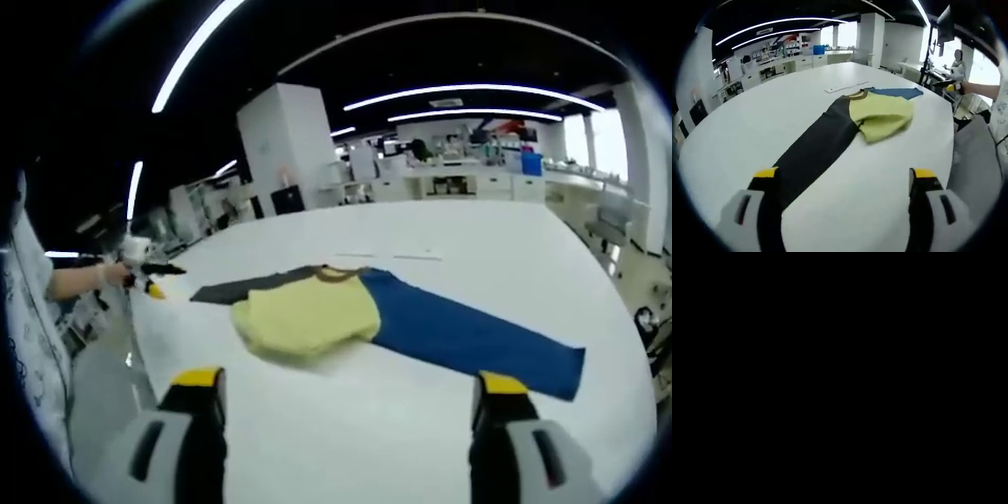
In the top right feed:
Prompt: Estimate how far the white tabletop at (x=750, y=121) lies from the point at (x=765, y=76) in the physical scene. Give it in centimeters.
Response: ~464.2 cm

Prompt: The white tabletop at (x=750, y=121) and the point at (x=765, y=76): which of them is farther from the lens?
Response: The more distant is the point at (x=765, y=76).

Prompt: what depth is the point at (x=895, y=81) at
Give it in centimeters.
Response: The camera is 71.2 cm from the point at (x=895, y=81).

